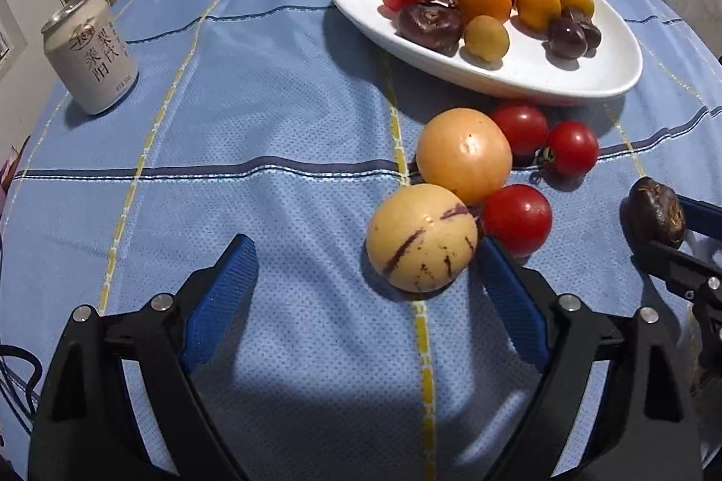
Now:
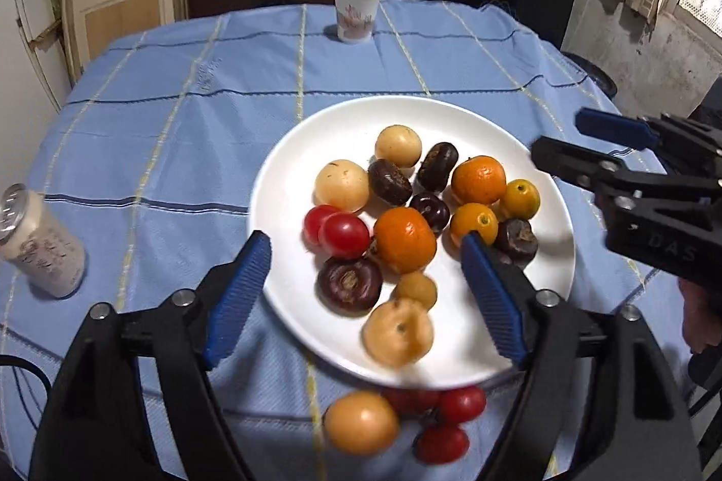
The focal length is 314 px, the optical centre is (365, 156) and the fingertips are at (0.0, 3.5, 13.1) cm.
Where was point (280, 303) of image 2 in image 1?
[367, 31]
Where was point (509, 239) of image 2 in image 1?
[573, 19]
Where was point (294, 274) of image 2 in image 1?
[374, 23]
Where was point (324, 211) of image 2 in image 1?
out of view
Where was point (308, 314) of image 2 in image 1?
[395, 40]
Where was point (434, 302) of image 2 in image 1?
[507, 50]
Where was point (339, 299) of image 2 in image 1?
[421, 28]
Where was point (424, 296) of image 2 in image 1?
[498, 38]
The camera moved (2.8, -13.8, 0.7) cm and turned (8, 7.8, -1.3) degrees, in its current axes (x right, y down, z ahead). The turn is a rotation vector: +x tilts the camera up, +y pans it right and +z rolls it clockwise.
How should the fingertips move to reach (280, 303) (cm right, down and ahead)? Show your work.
Match in image 1: (367, 31)
Lens distortion: too large to triangulate
Depth ≈ 16.3 cm
Right of the camera ≈ -4.9 cm
Down from the camera ≈ 8.5 cm
From the fingertips = (right, down, depth) - fingertips = (-4.9, 8.5, 16.3) - (0.0, 3.5, 13.1) = (-4.9, 5.0, 3.2) cm
Would the fingertips close on that exact spot? no
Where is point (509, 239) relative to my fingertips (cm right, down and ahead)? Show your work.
Match in image 1: (573, 19)
Lens distortion: too large to triangulate
Depth ≈ 21.2 cm
Right of the camera ≈ 10.8 cm
Down from the camera ≈ 6.3 cm
From the fingertips = (right, down, depth) - fingertips = (10.8, 6.3, 21.2) - (0.0, 3.5, 13.1) = (10.8, 2.8, 8.1) cm
Would the fingertips close on that exact spot? no
